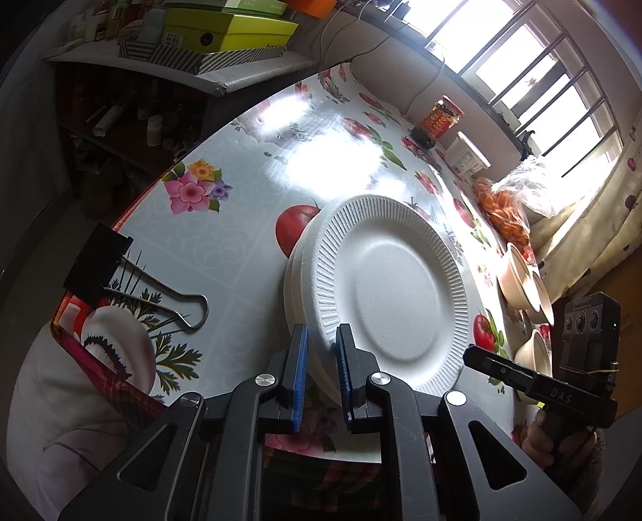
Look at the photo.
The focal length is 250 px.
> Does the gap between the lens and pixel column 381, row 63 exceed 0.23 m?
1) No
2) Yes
2)
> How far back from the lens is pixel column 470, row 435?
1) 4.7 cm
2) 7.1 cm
1)
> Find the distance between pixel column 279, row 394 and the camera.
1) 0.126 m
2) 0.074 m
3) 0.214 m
2)
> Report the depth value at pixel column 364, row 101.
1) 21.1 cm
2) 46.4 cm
2)
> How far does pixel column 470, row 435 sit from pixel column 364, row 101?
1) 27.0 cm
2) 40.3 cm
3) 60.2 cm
3)
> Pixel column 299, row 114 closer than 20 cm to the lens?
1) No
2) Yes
1)
